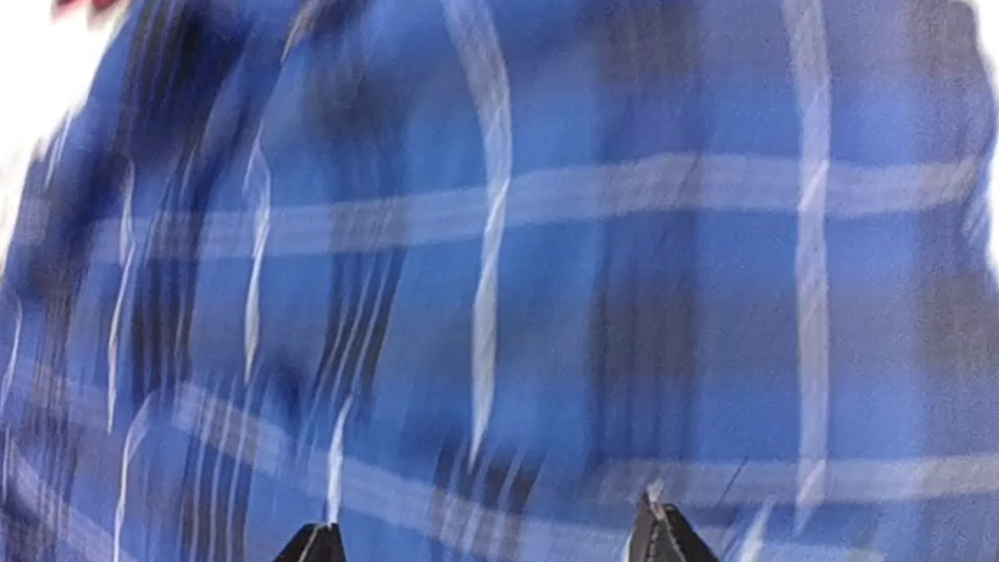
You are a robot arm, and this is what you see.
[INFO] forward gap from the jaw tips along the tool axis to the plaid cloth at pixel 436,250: 6 inches
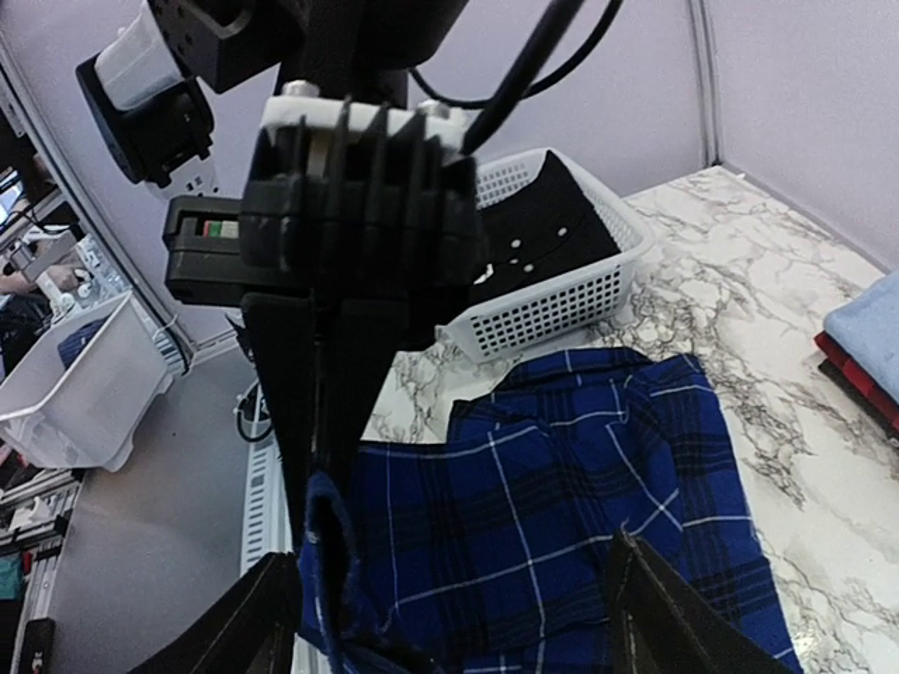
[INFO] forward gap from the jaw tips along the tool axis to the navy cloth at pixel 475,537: 8 inches
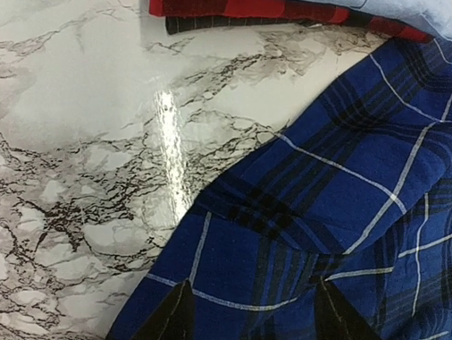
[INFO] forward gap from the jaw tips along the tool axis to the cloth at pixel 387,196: 3 inches
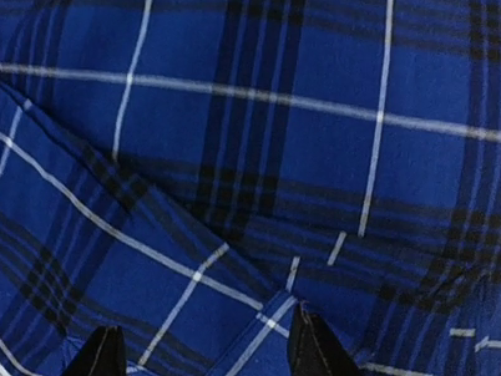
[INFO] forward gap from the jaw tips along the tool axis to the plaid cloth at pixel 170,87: 5 inches
